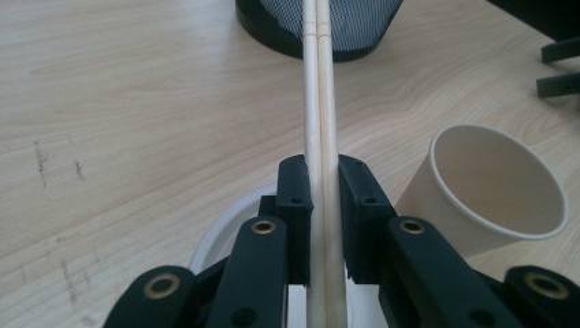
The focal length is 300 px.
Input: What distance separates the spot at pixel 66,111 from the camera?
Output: About 23.8 centimeters.
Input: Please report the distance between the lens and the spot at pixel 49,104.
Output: About 23.9 centimeters.
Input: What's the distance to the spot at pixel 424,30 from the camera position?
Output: About 41.0 centimeters.
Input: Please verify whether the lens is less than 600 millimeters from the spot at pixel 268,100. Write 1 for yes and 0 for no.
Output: 1
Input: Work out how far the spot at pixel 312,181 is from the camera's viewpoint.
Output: About 10.3 centimeters.
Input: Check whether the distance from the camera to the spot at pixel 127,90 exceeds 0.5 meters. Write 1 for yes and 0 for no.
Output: 0
